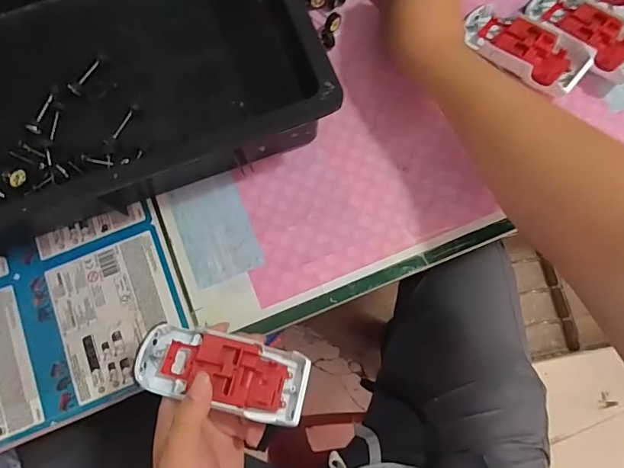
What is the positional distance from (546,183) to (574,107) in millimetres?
165

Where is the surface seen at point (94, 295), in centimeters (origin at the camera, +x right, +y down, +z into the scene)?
(-20.9, 5.9, 41.0)

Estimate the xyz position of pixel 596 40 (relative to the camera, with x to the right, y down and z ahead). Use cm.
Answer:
(28.6, -19.4, 42.8)

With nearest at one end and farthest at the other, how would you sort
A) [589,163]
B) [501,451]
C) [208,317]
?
1. [589,163]
2. [208,317]
3. [501,451]

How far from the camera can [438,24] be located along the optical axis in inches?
14.93

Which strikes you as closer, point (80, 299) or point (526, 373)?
point (80, 299)

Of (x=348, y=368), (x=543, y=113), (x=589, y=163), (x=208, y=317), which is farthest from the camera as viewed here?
(x=348, y=368)

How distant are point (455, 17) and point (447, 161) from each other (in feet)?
0.42

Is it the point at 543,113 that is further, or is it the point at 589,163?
the point at 543,113

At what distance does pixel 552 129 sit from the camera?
0.33 meters

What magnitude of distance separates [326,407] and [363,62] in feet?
2.83

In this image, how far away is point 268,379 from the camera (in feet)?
1.11

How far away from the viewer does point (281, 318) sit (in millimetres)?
403

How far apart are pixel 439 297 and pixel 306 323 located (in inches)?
23.62

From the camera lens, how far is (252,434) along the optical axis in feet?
1.10

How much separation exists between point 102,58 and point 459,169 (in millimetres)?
388

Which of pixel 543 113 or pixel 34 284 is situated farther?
pixel 34 284

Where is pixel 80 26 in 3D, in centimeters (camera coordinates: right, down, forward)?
(-25.5, -22.9, 46.9)

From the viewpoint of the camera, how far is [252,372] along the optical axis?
1.109 ft

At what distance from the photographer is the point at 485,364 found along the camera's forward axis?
0.51 m

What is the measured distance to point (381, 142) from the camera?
1.444 feet

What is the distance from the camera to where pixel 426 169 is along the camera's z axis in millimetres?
430

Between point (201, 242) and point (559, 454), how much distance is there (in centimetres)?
105.1
